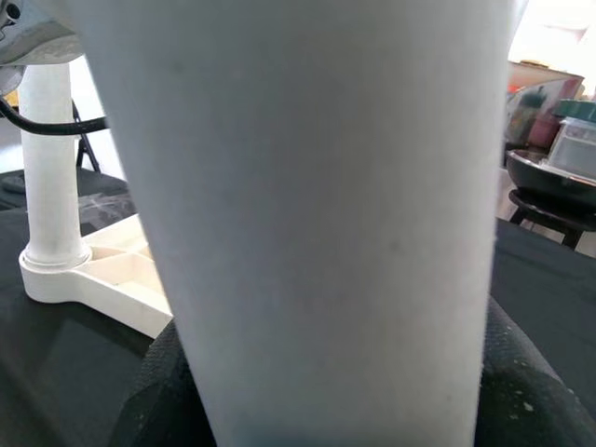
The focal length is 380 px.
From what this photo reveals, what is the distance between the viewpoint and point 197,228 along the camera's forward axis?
51mm

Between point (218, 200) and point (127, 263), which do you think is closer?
point (218, 200)

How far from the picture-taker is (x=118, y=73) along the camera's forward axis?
0.05 meters

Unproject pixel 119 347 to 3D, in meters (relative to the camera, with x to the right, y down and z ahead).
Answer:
(-0.151, 0.110, 0.318)

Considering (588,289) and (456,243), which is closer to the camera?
(456,243)

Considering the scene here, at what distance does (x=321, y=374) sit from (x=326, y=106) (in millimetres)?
38

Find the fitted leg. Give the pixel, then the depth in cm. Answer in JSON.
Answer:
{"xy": [47, 168], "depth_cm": 31.1}

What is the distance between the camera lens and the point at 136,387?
6.4 centimetres

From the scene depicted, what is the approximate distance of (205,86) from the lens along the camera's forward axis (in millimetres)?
42

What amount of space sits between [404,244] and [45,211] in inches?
13.92

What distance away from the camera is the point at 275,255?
0.161ft

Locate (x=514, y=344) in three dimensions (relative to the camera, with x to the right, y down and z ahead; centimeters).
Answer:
(4.0, 2.3, 6.8)

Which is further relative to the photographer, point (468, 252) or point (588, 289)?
point (588, 289)

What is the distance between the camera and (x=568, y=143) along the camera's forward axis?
1.08 m

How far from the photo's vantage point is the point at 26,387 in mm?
270

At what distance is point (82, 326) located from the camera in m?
0.33

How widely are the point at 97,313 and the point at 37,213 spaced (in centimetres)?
10.1

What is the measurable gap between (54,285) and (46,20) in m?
0.26
